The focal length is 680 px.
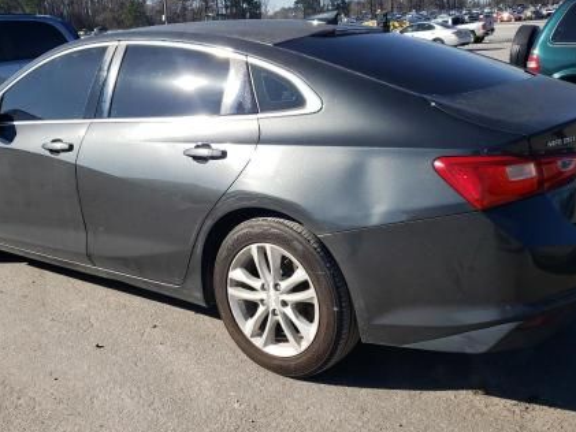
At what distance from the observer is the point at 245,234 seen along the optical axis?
3091 millimetres

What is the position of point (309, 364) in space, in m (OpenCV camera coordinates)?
(0.10, 0.66, 3.03)

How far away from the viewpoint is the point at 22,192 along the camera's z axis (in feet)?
13.5

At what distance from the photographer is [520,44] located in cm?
838

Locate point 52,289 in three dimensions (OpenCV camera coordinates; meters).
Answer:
(-1.52, 0.47, 4.35)

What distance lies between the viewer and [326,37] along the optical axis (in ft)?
11.7

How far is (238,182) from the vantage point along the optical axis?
10.1ft

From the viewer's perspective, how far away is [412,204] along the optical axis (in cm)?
266

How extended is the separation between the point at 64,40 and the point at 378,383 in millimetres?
8507

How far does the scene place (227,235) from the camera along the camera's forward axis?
321 cm

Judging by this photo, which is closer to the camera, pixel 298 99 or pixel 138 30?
pixel 298 99

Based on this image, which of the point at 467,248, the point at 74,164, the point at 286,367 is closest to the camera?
the point at 467,248

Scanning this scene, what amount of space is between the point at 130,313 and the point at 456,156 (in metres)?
2.19

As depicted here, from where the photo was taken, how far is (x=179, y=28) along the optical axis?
3.73 meters

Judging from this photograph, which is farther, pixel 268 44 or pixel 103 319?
pixel 103 319

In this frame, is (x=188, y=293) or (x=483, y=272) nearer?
(x=483, y=272)

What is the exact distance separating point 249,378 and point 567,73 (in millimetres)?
6067

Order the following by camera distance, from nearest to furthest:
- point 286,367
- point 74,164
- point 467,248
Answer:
point 467,248, point 286,367, point 74,164

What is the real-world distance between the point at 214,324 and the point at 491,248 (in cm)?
173

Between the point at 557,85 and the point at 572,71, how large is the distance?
4661 mm

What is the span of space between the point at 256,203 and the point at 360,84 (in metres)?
0.69

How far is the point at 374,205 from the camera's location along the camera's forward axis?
2723 millimetres

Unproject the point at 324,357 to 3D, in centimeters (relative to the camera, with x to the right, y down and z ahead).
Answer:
(16, 61, 298)
